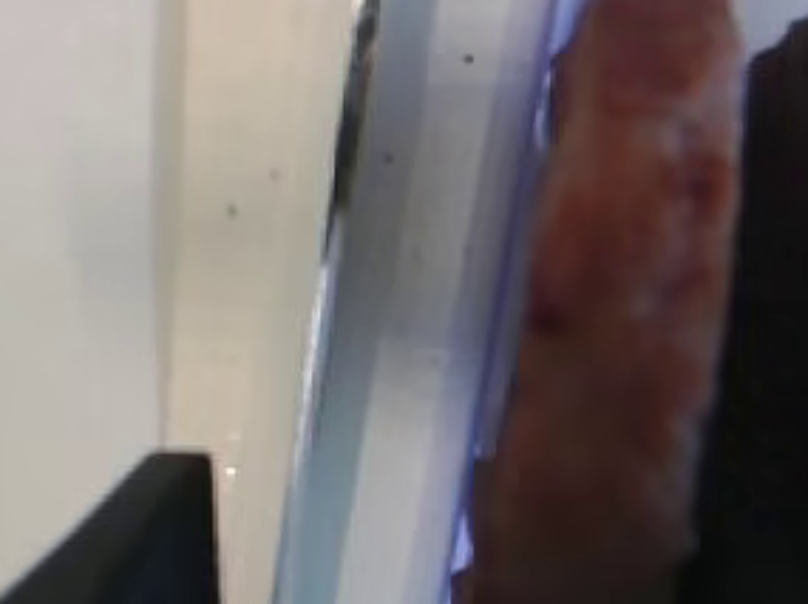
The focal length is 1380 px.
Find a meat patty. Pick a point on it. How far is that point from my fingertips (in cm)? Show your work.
Where the fingertips would meet: pixel (430, 542), depth ≈ 12.2 cm
Meat patty: pixel (582, 503), depth ≈ 10.1 cm
Ahead = object depth − fingertip depth = 10.1 − 12.2 = -2.1 cm
Right of the fingertips ≈ 1.1 cm
Down from the fingertips ≈ -0.7 cm
Distance = √(ahead² + right² + down²) = √((-2.1)² + 1.1² + (-0.7)²) = 2.5 cm
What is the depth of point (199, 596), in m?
0.110
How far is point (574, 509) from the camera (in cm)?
10.2
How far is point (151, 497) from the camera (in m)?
0.107
